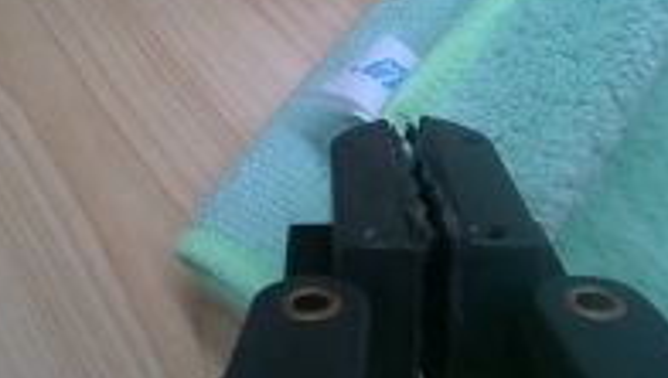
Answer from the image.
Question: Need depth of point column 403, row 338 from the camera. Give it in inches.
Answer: 3.2 in

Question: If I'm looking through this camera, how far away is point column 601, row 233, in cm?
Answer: 16.4 cm

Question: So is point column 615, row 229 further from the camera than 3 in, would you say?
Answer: yes

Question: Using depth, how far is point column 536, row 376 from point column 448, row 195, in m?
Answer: 0.024 m

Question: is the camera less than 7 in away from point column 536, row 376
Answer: yes

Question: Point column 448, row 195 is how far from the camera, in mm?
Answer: 88 mm

